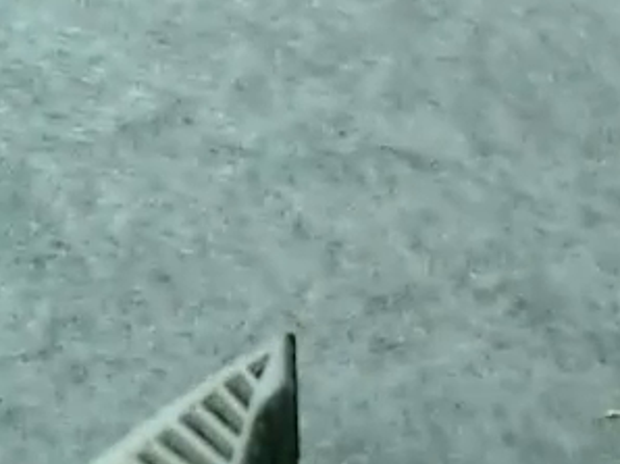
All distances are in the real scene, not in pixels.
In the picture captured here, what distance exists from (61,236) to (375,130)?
0.073m

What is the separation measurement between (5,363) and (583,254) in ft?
0.410

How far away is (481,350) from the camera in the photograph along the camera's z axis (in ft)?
0.651

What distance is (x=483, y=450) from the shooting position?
189mm

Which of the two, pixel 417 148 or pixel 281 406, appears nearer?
pixel 281 406

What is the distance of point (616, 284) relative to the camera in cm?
21.4

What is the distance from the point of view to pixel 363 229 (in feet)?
0.667

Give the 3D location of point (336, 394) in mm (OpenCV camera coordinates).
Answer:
(5, 32, 187)

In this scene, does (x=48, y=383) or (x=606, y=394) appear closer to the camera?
(x=48, y=383)

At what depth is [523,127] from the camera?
0.225m

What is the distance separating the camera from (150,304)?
7.27 inches

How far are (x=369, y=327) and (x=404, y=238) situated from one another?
23mm

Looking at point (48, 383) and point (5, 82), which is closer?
point (48, 383)

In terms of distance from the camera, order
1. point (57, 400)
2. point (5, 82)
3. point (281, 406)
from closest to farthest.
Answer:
1. point (281, 406)
2. point (57, 400)
3. point (5, 82)

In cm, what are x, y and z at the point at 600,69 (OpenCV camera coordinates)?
(7.5, -4.2, 23.9)

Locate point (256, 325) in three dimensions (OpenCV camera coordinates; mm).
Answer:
(-10, 18, 188)

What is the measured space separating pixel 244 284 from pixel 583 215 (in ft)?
0.275

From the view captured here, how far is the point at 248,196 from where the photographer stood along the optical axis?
19.9 centimetres

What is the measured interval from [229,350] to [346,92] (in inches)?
2.67

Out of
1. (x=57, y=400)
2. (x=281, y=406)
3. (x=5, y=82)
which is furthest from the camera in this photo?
(x=5, y=82)

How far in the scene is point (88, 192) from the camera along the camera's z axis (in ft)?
0.627

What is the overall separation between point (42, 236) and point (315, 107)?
0.065 meters

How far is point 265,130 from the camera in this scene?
208 mm
